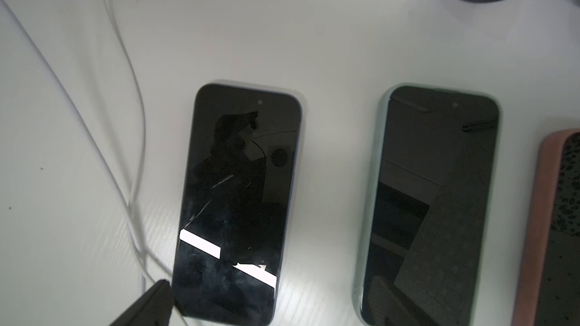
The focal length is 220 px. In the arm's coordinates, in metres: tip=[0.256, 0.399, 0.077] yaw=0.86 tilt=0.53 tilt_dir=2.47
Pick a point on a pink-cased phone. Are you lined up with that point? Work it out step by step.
Pink-cased phone: at (530, 304)
Spot straight below the gripper: (272, 252)
Gap right in the picture ≈ 0.163 m
Gap up in the picture ≈ -0.026 m
Picture right, in the arm's axes = (cos(yaw), sin(yaw)) = (cos(0.86), sin(0.86)) = (0.652, 0.758)
Picture up, in the arm's axes = (-sin(yaw), cos(yaw)) = (-0.758, 0.652)
Move = gap right × picture right + gap up × picture up = 0.163 × (0.652, 0.758) + (-0.026) × (-0.758, 0.652) = (0.126, 0.107) m
Target = tip + move = (0.256, 0.399) + (0.126, 0.107) = (0.382, 0.506) m
Length of the move = √(0.126² + 0.107²) = 0.165 m
Lined up (within 0.02 m)? 0.165 ≥ 0.02, so no
